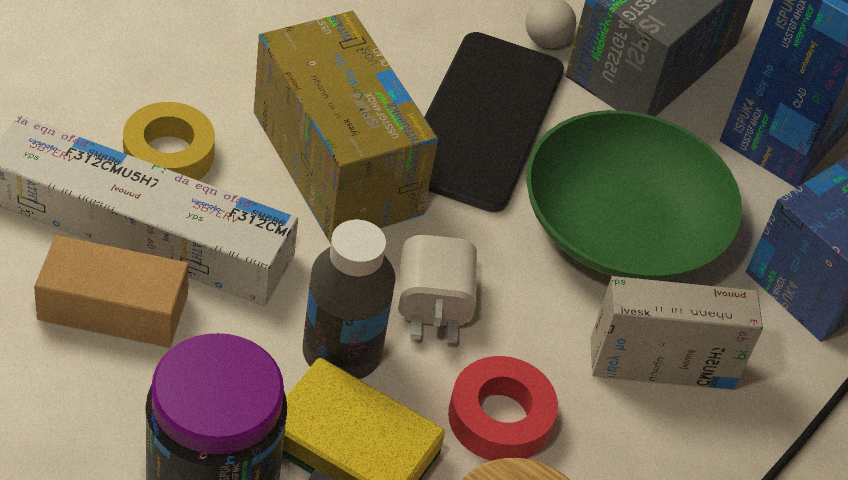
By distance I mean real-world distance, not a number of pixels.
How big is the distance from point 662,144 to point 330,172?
23.9cm

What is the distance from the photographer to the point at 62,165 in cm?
99.6

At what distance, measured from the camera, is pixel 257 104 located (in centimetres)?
108.2

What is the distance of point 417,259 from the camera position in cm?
98.8

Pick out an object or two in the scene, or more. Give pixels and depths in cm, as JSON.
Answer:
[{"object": "phone", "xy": [488, 118], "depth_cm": 110.8}, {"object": "charger", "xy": [437, 283], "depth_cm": 97.7}]

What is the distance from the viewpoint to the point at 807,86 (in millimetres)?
1056

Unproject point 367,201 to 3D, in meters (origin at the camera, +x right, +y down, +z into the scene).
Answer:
(-0.035, -0.024, 1.015)

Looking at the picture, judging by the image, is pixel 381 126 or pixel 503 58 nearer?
pixel 381 126

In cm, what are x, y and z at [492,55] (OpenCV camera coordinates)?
(4.8, -12.9, 114.8)

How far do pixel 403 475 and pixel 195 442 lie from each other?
0.448ft

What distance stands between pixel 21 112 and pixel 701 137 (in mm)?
459

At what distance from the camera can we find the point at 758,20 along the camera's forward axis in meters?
1.22

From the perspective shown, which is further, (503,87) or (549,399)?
(503,87)

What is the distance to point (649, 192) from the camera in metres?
1.09

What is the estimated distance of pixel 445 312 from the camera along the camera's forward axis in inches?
38.89

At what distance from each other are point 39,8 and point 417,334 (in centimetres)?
37.1

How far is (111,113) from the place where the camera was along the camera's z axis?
3.537 feet

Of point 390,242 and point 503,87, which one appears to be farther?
point 503,87
